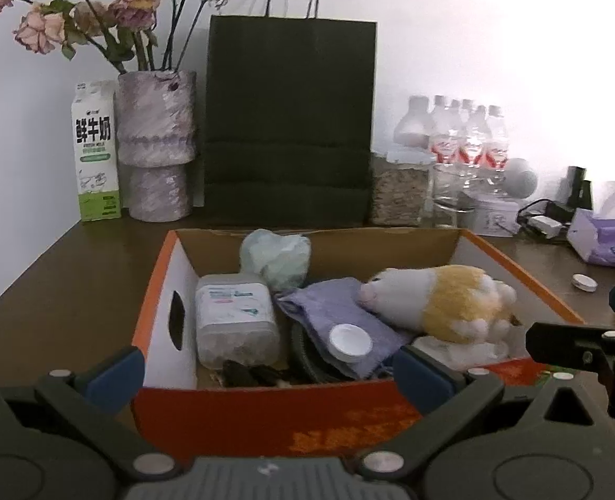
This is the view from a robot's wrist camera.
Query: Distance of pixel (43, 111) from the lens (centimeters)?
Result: 59.5cm.
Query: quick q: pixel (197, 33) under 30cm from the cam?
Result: No.
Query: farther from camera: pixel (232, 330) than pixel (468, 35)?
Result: No.
